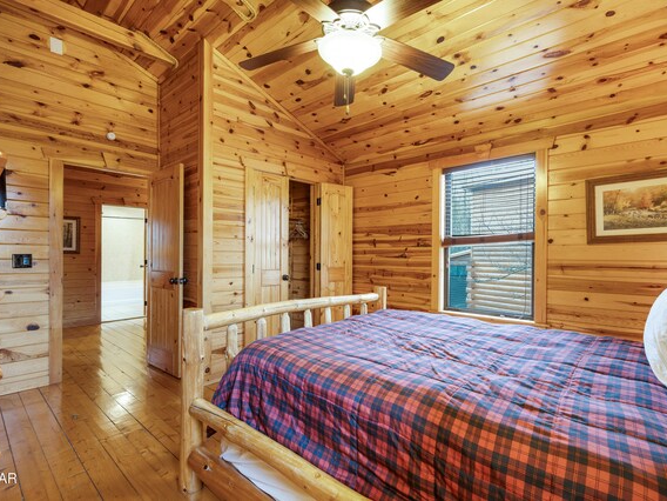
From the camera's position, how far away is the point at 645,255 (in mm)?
2563

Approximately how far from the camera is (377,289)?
306 cm

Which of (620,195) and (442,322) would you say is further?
(620,195)

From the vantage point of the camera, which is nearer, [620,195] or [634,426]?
[634,426]

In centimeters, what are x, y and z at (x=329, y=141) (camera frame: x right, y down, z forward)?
(-5, -137, 437)

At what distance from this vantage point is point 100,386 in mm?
3182

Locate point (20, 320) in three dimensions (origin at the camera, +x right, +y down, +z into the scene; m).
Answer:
(-2.79, 0.62, 3.16)

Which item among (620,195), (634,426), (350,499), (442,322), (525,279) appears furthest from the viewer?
(525,279)

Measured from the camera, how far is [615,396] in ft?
3.65

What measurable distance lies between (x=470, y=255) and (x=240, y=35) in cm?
309

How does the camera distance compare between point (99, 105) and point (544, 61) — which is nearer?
point (544, 61)

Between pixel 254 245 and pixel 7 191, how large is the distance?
84.0 inches

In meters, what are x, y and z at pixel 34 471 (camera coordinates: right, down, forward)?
(-1.67, 1.23, 1.98)

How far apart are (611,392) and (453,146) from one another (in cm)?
293

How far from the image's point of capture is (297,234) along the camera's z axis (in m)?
4.91

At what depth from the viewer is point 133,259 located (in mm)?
8890

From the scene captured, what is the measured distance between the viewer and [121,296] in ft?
25.4

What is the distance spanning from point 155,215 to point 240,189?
1.01 m

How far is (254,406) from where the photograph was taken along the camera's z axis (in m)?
1.55

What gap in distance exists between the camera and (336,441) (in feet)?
4.02

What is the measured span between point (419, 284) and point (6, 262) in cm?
392

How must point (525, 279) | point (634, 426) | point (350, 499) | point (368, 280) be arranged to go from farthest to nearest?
point (368, 280) → point (525, 279) → point (350, 499) → point (634, 426)

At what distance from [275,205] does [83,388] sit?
246 centimetres
